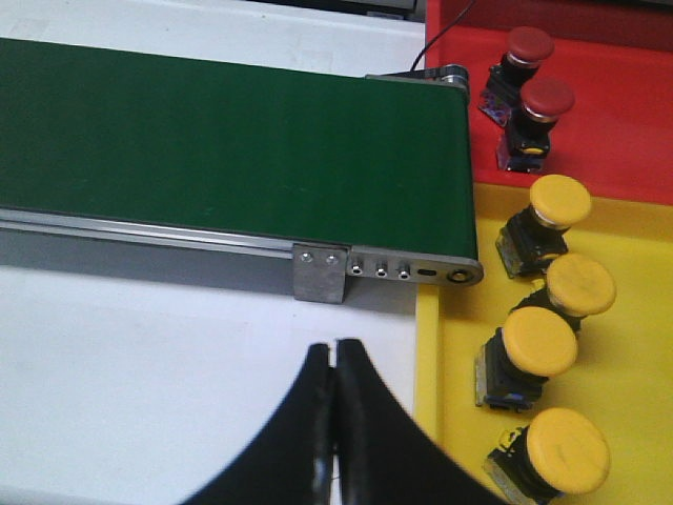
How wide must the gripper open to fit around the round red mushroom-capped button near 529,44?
About 35 millimetres.
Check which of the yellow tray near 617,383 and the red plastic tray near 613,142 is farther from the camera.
The red plastic tray.
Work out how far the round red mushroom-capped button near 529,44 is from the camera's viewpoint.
About 409 millimetres.
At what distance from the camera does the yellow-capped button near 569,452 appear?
About 240 millimetres.
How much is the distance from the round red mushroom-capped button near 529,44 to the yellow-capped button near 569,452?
About 306 millimetres.
